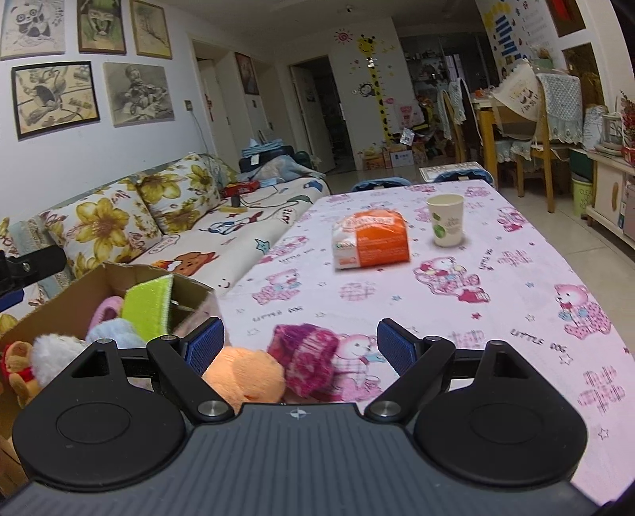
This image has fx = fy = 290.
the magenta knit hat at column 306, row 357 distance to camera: 203 mm
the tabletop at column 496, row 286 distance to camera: 285 mm
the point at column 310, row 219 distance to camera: 719 mm
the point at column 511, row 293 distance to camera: 264 mm
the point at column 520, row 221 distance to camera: 416 mm
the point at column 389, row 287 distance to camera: 357 mm
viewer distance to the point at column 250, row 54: 2783 mm
